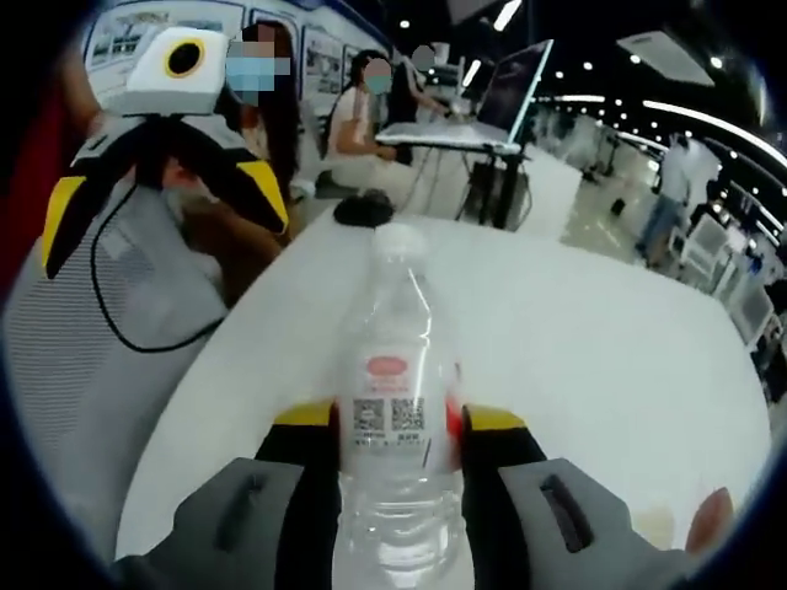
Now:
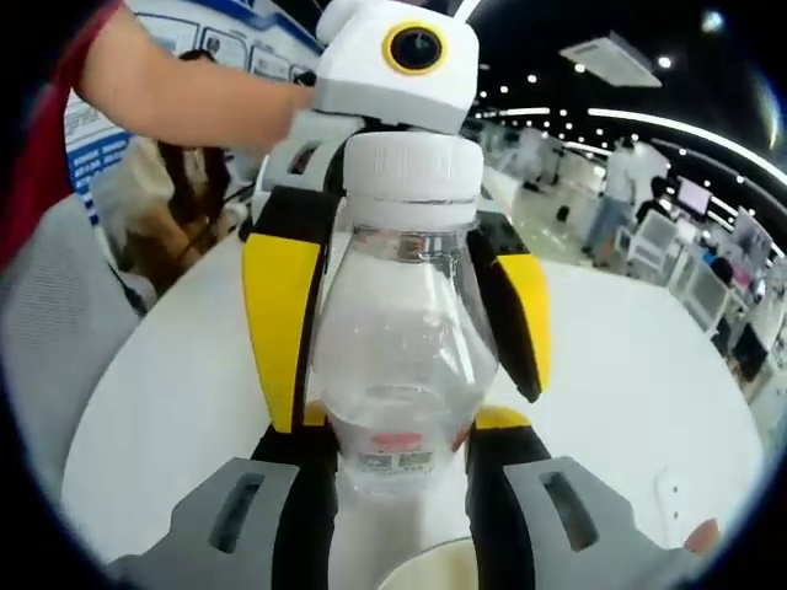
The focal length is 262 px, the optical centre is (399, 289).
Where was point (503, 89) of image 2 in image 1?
[559, 74]
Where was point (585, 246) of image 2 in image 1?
[639, 244]
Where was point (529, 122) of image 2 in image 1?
[584, 109]
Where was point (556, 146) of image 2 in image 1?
[610, 136]
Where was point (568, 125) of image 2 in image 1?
[623, 116]
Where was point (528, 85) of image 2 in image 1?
[583, 72]
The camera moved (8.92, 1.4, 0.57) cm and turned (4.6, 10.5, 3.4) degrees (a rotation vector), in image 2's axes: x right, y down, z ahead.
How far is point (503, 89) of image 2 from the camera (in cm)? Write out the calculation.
Match in image 1: (559, 74)
Lens distortion: too large to triangulate
Estimated depth ≈ 348.3 cm
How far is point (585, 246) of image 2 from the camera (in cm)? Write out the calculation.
Match in image 1: (639, 244)
Lens distortion: too large to triangulate
Estimated depth ≈ 271.4 cm
